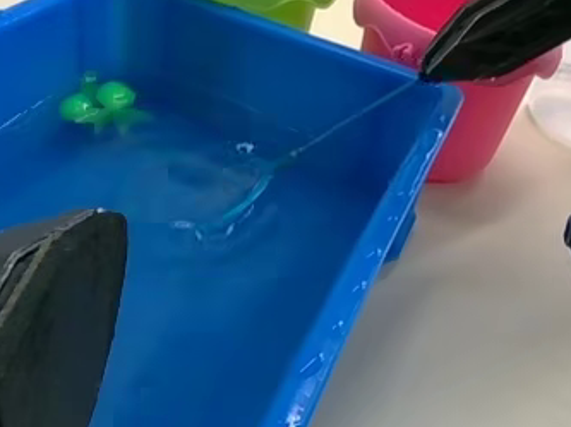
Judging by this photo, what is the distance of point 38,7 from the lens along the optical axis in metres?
0.312

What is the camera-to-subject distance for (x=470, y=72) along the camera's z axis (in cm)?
27.2

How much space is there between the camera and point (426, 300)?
302mm

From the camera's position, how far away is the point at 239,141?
364 millimetres

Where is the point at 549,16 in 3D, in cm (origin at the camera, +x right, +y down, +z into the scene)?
(10.2, -7.6, 25.1)

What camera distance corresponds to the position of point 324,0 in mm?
353

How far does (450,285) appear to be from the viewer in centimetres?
31.3

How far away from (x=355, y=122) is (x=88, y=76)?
0.466 ft

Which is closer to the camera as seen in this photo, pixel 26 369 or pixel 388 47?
pixel 26 369

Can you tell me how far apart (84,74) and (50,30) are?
0.116 feet

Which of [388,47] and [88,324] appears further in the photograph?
[388,47]

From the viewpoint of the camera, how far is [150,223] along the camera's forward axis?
0.993ft

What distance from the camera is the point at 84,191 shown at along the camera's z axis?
0.313 metres

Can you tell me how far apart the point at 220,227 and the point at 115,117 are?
9.6cm

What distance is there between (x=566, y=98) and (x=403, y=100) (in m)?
0.192

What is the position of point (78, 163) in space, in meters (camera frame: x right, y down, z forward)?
(-0.099, -0.024, 0.329)

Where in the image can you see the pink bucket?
[474,134]

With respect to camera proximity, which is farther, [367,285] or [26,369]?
[367,285]
